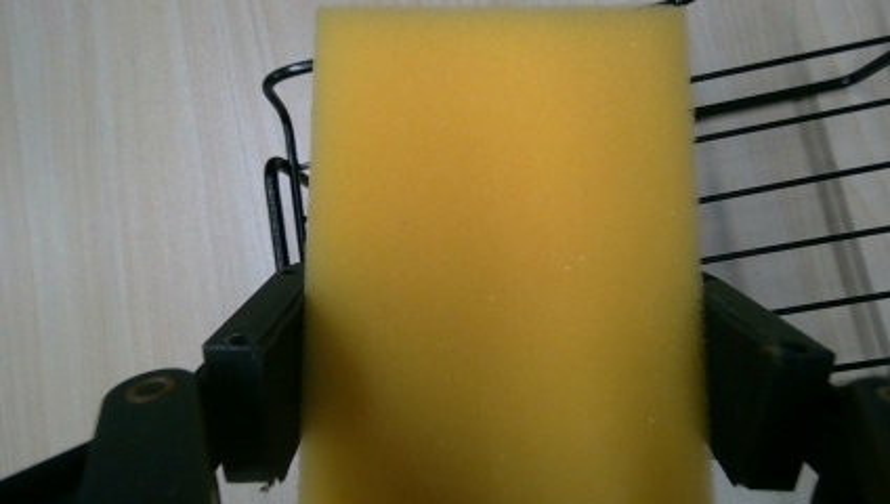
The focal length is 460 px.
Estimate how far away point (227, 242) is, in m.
0.185
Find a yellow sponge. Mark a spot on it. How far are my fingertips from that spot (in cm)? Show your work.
Where the fingertips would meet: at (480, 278), depth ≈ 11.2 cm
Yellow sponge: at (504, 385), depth ≈ 7.2 cm
Forward = object depth - fingertip depth = 7.2 - 11.2 = -4.0 cm
Right of the fingertips ≈ 0.1 cm
Down from the fingertips ≈ 1.5 cm
Total distance = sqrt(forward^2 + right^2 + down^2) = sqrt((-4.0)^2 + 0.1^2 + 1.5^2) = 4.3 cm
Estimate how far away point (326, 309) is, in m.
0.075
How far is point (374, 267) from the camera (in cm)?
7.4
